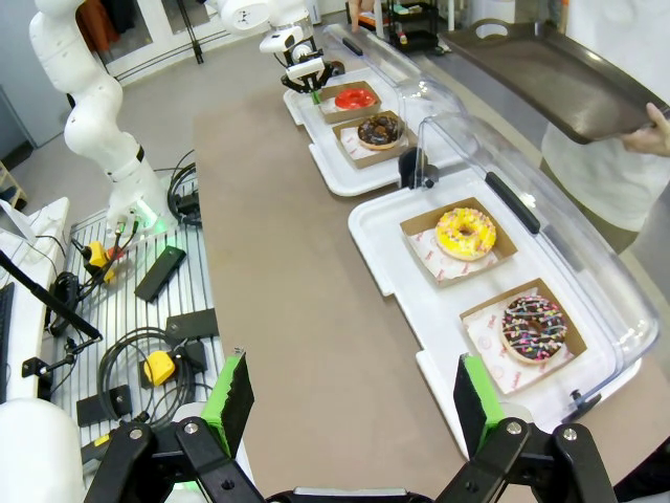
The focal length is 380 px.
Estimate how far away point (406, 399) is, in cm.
46.4
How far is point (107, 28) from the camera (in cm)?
271.9
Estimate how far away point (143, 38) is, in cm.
318.7
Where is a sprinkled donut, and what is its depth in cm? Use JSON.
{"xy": [534, 322], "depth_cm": 45.2}
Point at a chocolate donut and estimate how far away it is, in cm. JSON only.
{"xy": [378, 133], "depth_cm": 75.1}
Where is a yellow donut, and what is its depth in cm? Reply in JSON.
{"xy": [464, 231], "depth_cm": 57.3}
